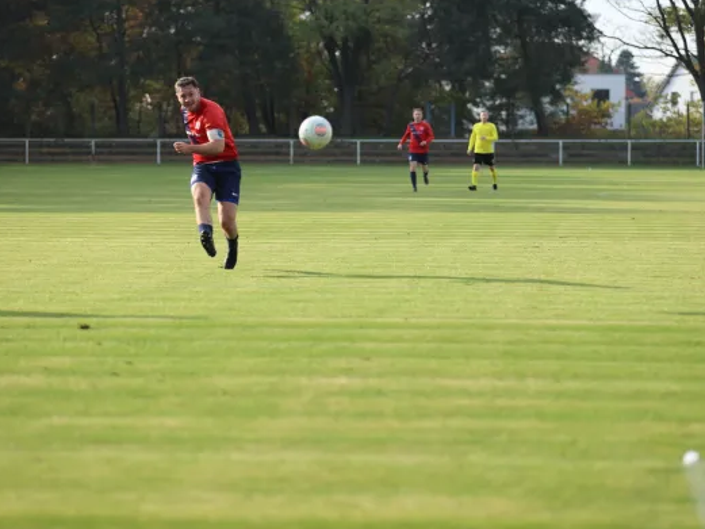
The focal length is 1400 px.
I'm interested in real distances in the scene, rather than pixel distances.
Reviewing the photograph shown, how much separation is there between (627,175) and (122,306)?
115 feet

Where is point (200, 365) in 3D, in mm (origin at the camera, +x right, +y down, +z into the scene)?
(-797, 534, 7340)

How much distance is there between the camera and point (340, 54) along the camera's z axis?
214 ft

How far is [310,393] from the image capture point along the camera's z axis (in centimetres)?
658

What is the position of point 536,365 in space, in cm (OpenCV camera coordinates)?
(97, 54, 737)

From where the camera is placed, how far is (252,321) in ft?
30.0

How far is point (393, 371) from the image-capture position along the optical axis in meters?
7.20

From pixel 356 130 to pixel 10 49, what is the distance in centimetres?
1607

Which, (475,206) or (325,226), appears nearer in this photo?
(325,226)

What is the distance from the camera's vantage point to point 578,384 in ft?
22.3

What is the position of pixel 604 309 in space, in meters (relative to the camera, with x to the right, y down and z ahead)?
(1.77, 0.31, 9.81)

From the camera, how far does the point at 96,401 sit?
20.9ft

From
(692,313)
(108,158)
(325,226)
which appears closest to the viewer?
(692,313)

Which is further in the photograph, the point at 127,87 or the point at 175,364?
the point at 127,87

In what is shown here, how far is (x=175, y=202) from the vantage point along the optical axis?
26392mm

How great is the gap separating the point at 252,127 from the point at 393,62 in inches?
283

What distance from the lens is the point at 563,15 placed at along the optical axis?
6158 centimetres

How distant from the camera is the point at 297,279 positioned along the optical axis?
12.0 m

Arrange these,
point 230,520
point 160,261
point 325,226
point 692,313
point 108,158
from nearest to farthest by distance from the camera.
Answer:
point 230,520 < point 692,313 < point 160,261 < point 325,226 < point 108,158

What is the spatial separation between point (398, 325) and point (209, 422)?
126 inches

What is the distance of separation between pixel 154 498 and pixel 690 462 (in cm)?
198

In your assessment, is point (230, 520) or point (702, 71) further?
point (702, 71)

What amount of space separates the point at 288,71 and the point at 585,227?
44.8 m
